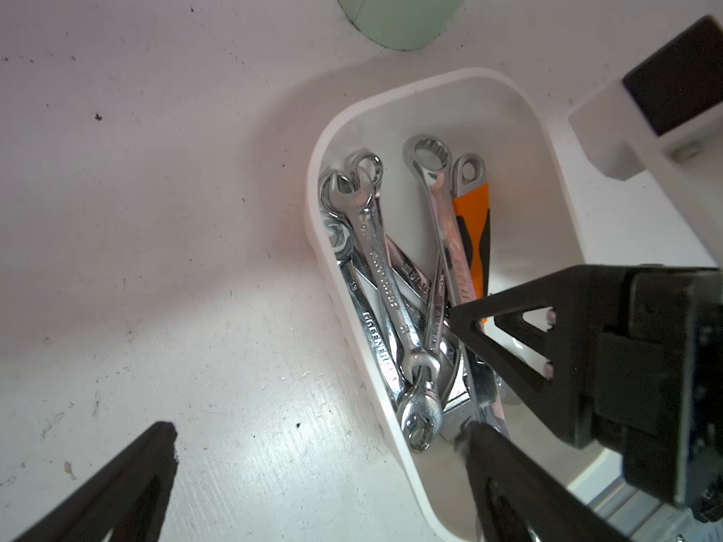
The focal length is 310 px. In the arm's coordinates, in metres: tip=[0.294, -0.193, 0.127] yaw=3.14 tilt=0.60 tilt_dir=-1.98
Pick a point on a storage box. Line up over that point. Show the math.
Storage box: pixel (496, 123)
Going straight down, the gripper lands at: (274, 362)
Offset right in the picture ≈ 0.149 m
Offset up in the picture ≈ 0.153 m
Picture right, in the arm's axes = (cos(yaw), sin(yaw)) = (cos(3.14), sin(3.14)) = (-1.000, 0.002)
Picture up, in the arm's axes = (-sin(yaw), cos(yaw)) = (-0.002, -1.000)
Move = offset right × picture right + offset up × picture up = 0.149 × (-1.000, 0.002) + 0.153 × (-0.002, -1.000) = (-0.149, -0.153) m
Goal = tip + move = (0.294, -0.193) + (-0.149, -0.153) = (0.145, -0.346) m
Length of the move = √((-0.149)² + (-0.153)²) = 0.214 m
Lined up to begin with (within 0.02 m)? 0.214 ≥ 0.02, so no
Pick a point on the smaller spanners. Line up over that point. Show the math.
Smaller spanners: pixel (373, 265)
Going straight down, the gripper lands at: (274, 362)
Offset right in the picture ≈ 0.069 m
Offset up in the picture ≈ 0.061 m
Picture right, in the arm's axes = (cos(yaw), sin(yaw)) = (cos(3.14), sin(3.14)) = (-1.000, 0.002)
Picture up, in the arm's axes = (-sin(yaw), cos(yaw)) = (-0.002, -1.000)
Move = offset right × picture right + offset up × picture up = 0.069 × (-1.000, 0.002) + 0.061 × (-0.002, -1.000) = (-0.069, -0.061) m
Goal = tip + move = (0.294, -0.193) + (-0.069, -0.061) = (0.225, -0.254) m
Length of the move = √((-0.069)² + (-0.061)²) = 0.092 m
Lined up to begin with (within 0.02 m)? 0.092 ≥ 0.02, so no
